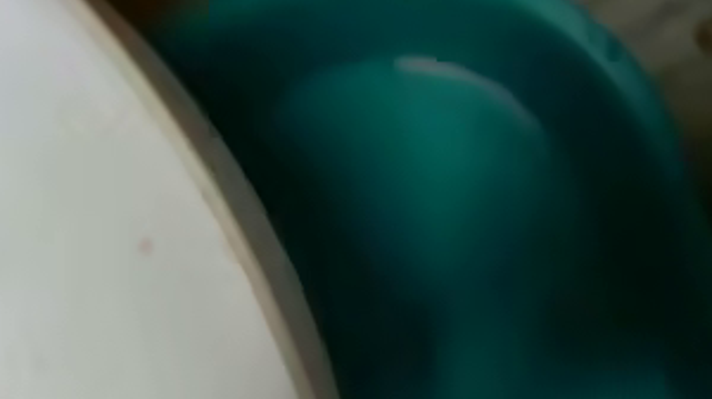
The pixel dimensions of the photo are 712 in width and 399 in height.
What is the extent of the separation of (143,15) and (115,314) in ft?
0.187

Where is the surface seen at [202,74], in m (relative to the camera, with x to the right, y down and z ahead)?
(-0.026, -0.021, 0.130)

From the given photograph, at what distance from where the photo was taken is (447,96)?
4.96 inches

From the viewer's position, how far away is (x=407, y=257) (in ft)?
0.427

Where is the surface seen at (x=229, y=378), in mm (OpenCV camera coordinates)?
(-19, 27, 116)

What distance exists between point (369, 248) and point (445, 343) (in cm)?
2.1

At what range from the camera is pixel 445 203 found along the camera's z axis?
12.7 cm

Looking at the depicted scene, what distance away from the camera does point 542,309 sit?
0.404ft

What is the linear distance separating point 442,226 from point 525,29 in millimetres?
34

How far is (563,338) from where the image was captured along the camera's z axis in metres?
0.122

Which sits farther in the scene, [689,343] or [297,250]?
[297,250]

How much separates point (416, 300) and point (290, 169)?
0.104 ft

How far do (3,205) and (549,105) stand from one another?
9.0cm

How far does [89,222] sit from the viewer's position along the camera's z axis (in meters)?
0.122

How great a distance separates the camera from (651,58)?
11.7 cm

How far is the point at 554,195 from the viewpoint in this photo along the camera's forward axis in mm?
122

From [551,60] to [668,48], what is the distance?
0.056 ft

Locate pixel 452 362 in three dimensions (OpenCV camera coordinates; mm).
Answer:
(16, 28, 129)

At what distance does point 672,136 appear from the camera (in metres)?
0.115
